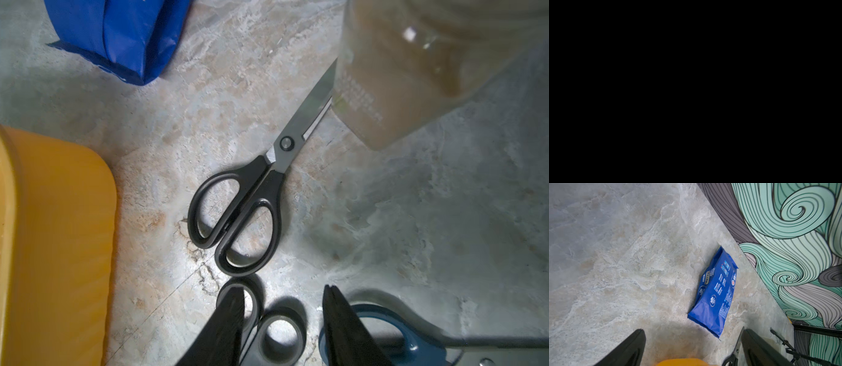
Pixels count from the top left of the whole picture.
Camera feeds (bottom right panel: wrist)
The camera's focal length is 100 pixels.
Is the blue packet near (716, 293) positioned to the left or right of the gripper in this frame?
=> Right
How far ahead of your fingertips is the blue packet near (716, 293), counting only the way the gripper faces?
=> Roughly 15.4 cm
